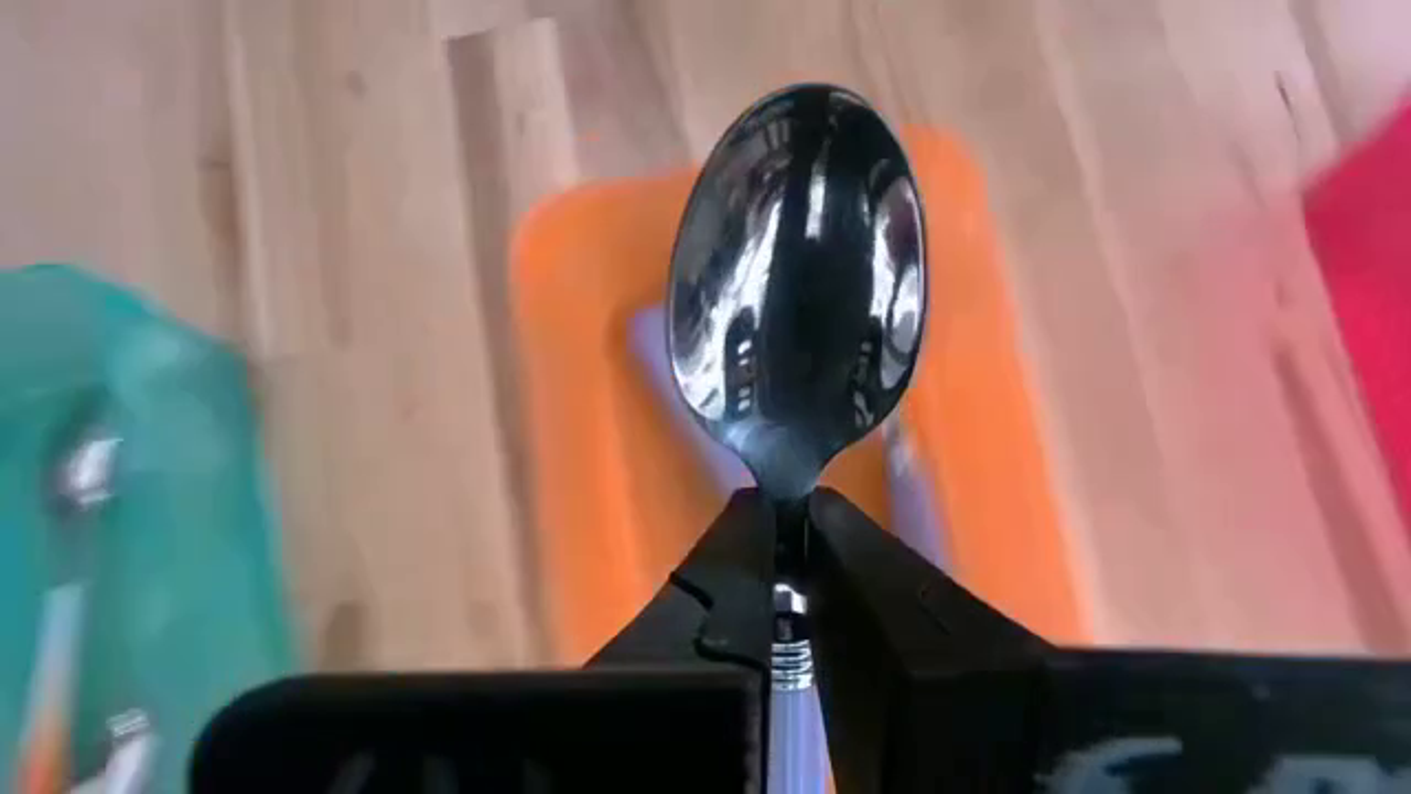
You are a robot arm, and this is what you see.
**Let's figure out how wide the spoon at [796, 301] is. I need it in meters. Roughly is fine. Reply in plain English.**
Looks like 0.03 metres.

**The length of the spoon at [796, 301] is what in meters? Roughly is fine. Reply in plain English.**
It comes to about 0.06 metres.

**Give the depth of the spoon at [796, 301] relative to the camera. I need it in meters. Roughly is fine. Reply in plain English.**
I'd estimate 0.10 metres.

